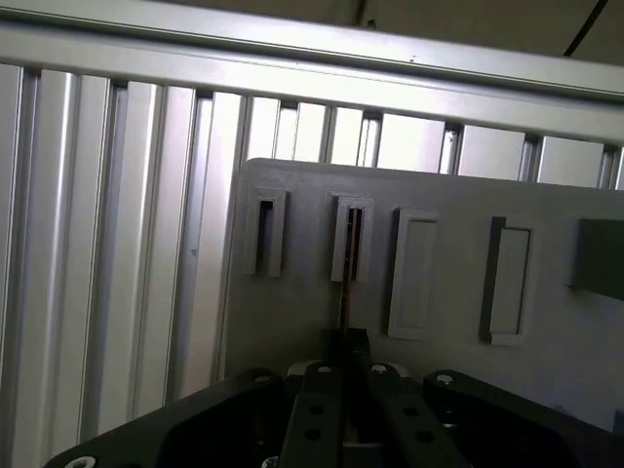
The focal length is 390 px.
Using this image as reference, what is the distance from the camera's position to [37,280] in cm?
18.3

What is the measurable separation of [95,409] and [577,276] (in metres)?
0.24

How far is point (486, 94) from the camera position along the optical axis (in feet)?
0.61

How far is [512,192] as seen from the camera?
177 millimetres

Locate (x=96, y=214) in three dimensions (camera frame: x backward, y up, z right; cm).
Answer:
(-18.2, 1.1, -10.3)

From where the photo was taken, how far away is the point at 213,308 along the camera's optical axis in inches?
7.32

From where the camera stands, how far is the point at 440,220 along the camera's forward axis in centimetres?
17.5

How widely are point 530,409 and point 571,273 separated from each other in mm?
107

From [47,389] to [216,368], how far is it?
8.4cm

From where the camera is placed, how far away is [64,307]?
184mm

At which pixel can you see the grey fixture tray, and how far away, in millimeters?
[439, 194], 175 millimeters

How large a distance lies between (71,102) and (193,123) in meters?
0.06

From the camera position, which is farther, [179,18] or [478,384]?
[179,18]

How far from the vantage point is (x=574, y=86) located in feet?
0.60

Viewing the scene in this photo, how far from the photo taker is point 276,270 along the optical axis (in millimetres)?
172

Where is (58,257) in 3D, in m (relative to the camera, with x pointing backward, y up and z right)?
(-0.183, -0.009, -0.122)

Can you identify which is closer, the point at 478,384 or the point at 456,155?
the point at 478,384
